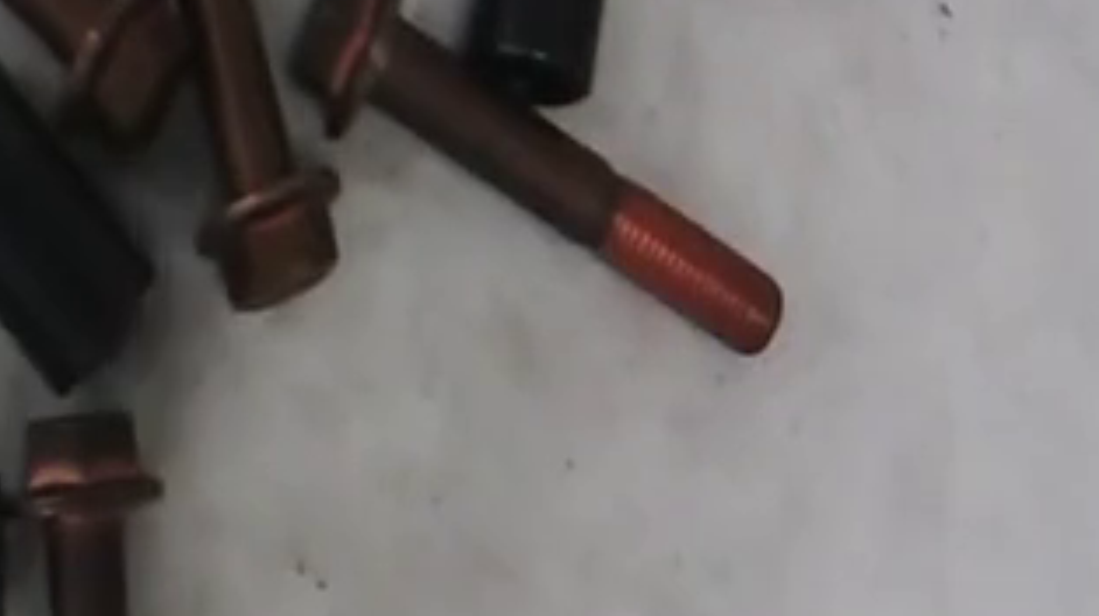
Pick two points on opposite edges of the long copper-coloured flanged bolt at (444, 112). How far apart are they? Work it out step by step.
Actual span ≈ 5.9 cm
Edge pixels: (315, 2), (674, 310)
Apparent span = √((674 − 315)² + (310 − 2)²) = 473 px
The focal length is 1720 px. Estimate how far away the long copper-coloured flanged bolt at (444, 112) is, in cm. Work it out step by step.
Distance = focal length × actual span / apparent span = 1720 × 5.9 / 473 = 21.5 cm
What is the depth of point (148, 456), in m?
0.21
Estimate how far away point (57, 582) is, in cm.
19.9
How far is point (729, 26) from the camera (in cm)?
22.6
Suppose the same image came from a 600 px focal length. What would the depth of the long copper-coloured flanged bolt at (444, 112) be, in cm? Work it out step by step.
Distance = focal length × actual span / apparent span = 600 × 5.9 / 473 = 7.5 cm
